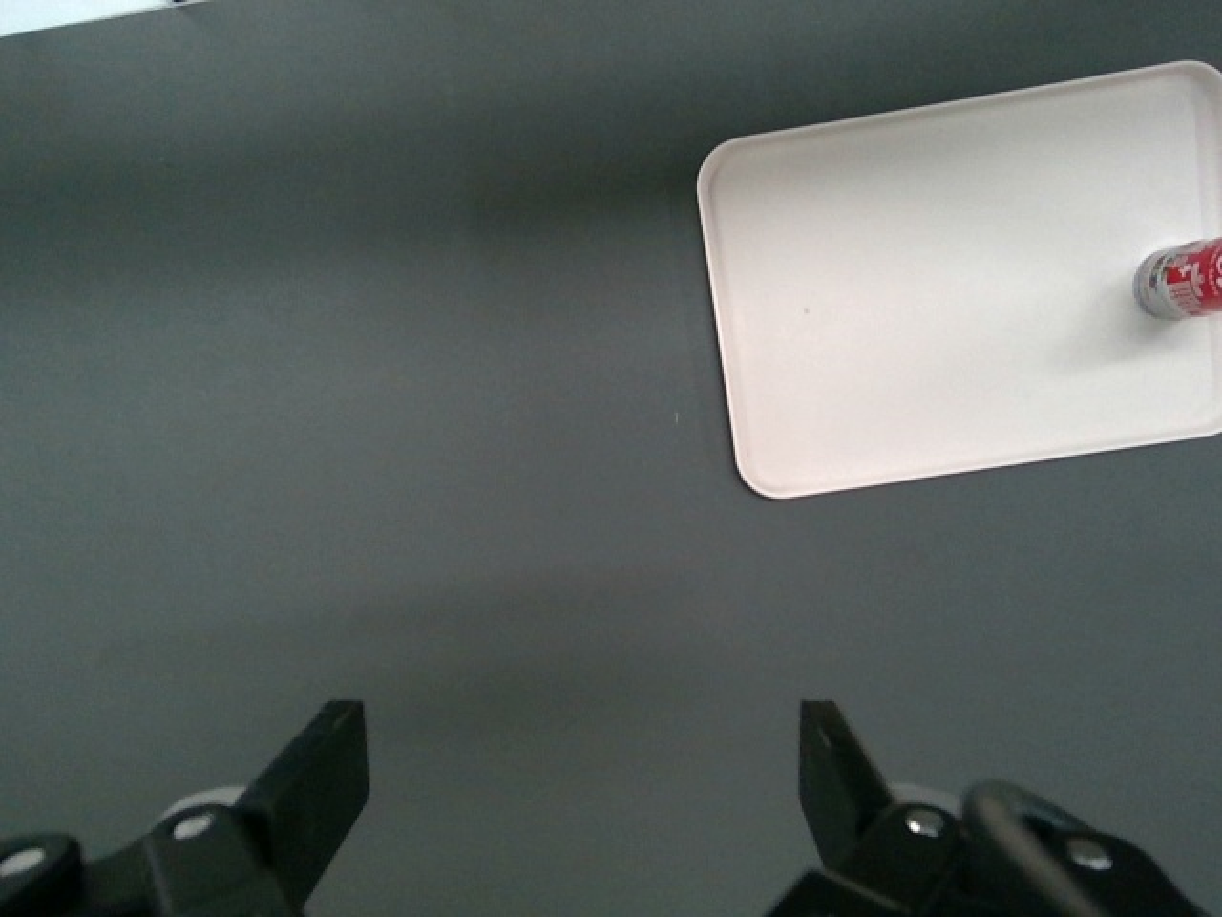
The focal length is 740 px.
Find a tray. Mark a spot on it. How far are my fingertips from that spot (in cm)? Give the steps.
Where the fingertips would meet: pixel (573, 712), depth ≈ 15.5 cm
Tray: pixel (917, 287), depth ≈ 53.7 cm
Ahead = object depth − fingertip depth = 53.7 − 15.5 = 38.2 cm
Right of the fingertips ≈ 22.8 cm
Down from the fingertips ≈ -17.9 cm
Straight-line distance = √(ahead² + right² + down²) = √(38.2² + 22.8² + (-17.9)²) = 48.0 cm
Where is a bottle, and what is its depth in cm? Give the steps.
Location: (1182, 279)
Opposite edges: (1174, 248), (1185, 318)
Apparent span = √((1185 − 1174)² + (318 − 248)²) = 71 px
Physical span ≈ 4.8 cm
Depth = focal length × physical span / apparent span = 740 × 4.8 / 71 = 50.0 cm
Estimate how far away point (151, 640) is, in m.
0.59
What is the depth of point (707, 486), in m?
0.56
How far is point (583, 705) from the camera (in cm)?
57.8
